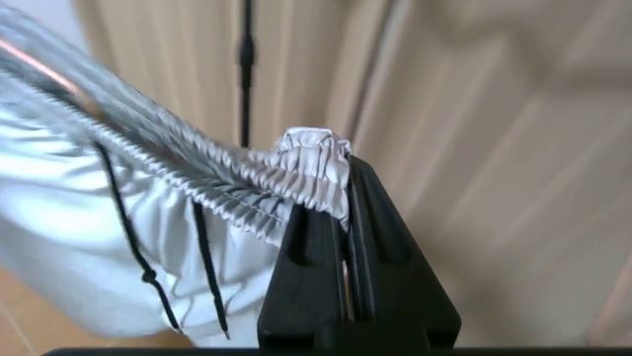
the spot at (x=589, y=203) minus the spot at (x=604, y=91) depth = 104 mm
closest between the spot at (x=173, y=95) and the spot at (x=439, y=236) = The spot at (x=439, y=236)
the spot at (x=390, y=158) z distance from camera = 762 mm
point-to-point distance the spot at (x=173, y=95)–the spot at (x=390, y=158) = 746 mm
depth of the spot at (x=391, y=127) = 701 mm
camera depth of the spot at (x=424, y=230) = 852 mm
